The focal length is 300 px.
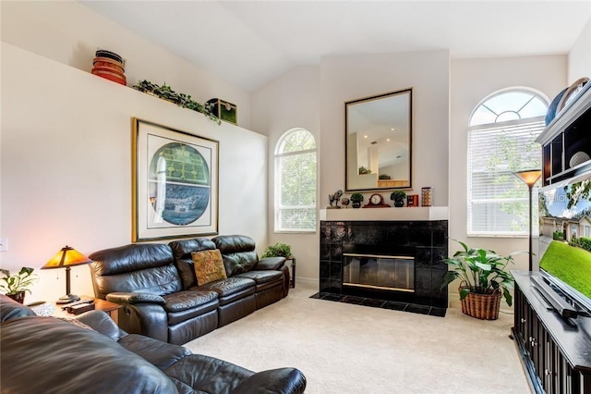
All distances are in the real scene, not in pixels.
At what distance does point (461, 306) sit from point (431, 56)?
11.7 ft

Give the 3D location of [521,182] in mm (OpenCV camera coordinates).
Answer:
(3183, -202, 4262)

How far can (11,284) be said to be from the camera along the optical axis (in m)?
2.57

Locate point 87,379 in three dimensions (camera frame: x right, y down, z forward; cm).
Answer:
(-45, 40, 65)

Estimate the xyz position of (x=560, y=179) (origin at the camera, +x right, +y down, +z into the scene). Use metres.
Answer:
(2.34, -0.15, 2.66)

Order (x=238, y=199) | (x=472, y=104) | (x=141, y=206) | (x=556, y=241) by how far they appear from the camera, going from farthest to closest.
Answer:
(x=238, y=199)
(x=472, y=104)
(x=141, y=206)
(x=556, y=241)

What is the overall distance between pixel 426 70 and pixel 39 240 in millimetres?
5213

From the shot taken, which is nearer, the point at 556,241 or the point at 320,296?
the point at 556,241

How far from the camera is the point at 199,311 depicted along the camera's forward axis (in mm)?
3205

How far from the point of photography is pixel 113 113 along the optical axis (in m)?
3.52

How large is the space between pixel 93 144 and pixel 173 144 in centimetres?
104

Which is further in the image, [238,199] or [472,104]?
[238,199]

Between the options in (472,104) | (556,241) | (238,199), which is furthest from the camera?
(238,199)

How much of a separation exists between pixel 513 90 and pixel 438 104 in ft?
3.52

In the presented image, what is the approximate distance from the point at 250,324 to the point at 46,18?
4.05 metres

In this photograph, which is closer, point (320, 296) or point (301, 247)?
point (320, 296)

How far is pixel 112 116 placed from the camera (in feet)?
11.5

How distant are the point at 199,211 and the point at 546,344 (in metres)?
4.16

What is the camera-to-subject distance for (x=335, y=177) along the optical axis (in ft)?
16.9

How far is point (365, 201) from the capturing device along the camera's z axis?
4.92m

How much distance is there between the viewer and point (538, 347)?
7.12 feet

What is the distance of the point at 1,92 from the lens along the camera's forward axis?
8.72 feet

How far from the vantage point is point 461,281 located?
443 cm
